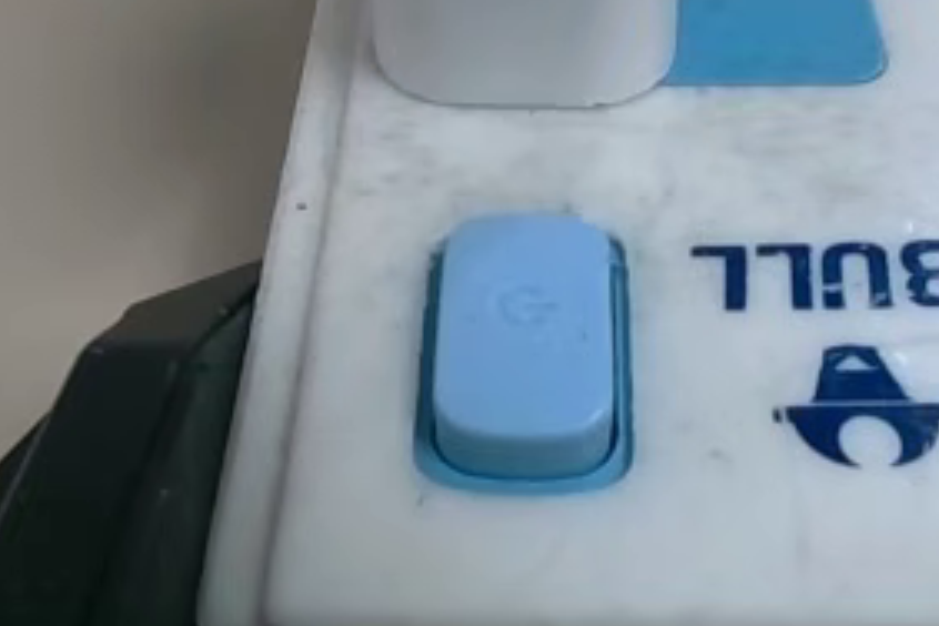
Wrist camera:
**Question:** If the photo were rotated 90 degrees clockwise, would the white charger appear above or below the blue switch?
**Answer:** Below.

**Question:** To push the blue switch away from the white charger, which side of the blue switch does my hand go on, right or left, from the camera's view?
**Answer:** Right.

